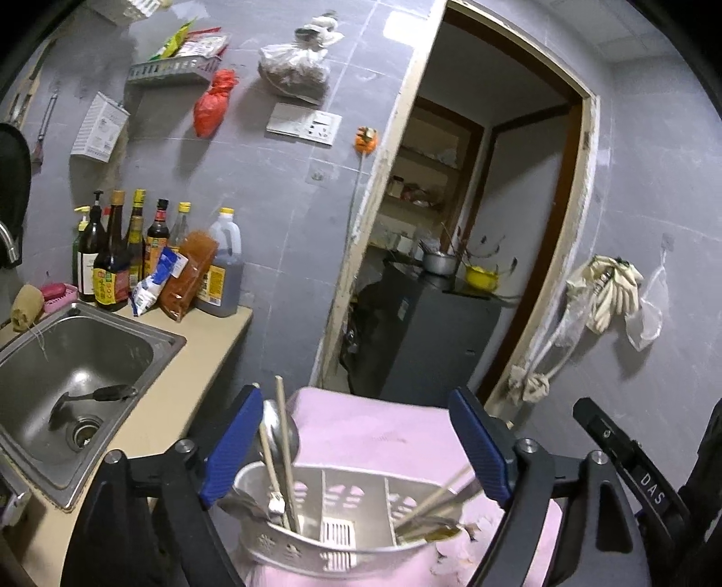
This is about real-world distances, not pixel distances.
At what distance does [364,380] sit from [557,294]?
1120 mm

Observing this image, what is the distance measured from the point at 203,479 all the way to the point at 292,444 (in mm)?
146

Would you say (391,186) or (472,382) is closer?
(472,382)

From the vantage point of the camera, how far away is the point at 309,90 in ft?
1.577

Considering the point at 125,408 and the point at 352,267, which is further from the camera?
the point at 352,267

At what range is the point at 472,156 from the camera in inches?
67.49

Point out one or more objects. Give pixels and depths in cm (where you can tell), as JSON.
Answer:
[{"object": "pale utensil holder", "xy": [343, 542]}, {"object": "black spatula", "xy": [99, 395]}, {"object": "steel sink", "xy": [149, 348], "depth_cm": 41.9}, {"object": "beige counter", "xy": [190, 384], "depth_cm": 38.0}, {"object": "metal spoon", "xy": [289, 436], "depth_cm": 19.7}, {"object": "dark cabinet", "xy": [429, 334], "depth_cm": 122.4}]

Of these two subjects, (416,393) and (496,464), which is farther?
(416,393)

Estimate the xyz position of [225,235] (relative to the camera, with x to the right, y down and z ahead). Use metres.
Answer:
(-0.300, -0.183, 0.571)

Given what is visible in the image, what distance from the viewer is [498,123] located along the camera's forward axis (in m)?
1.489

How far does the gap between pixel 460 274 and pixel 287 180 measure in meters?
1.148

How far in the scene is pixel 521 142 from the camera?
125.0 centimetres

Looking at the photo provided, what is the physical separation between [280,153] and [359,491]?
0.689m

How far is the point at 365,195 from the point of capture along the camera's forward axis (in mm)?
653

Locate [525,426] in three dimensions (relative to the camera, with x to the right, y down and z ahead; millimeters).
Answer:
(684, 453, 915)

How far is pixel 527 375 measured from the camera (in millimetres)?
782

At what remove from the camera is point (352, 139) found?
587mm

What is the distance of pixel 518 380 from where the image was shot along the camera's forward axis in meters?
0.837
